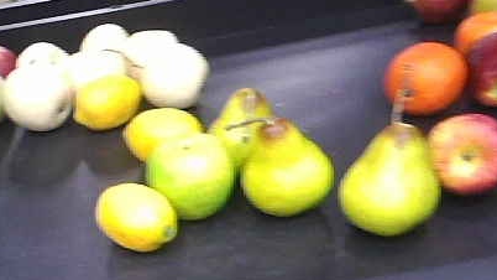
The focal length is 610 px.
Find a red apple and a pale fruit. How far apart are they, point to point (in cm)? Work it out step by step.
Red apple: at (472, 148), depth ≈ 50.8 cm
Pale fruit: at (38, 93), depth ≈ 74.6 cm
Difference in the image plane ≈ 41.7 cm
Depth difference = 74.6 - 50.8 = 23.8 cm
Straight-line distance = √(difference in the image plane² + depth difference²) = √(41.7² + 23.8²) = 48.0 cm
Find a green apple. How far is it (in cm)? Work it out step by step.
Pixel: (189, 167)
Opposite edges: (163, 141), (224, 204)
Apparent size = √((224 - 163)² + (204 - 141)²) = 88 px
Real size ≈ 8.2 cm
Distance = focal length × real size / apparent size = 610 × 8.2 / 88 = 56.8 cm
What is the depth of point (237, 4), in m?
0.970
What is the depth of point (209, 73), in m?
0.871
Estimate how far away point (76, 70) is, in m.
0.791
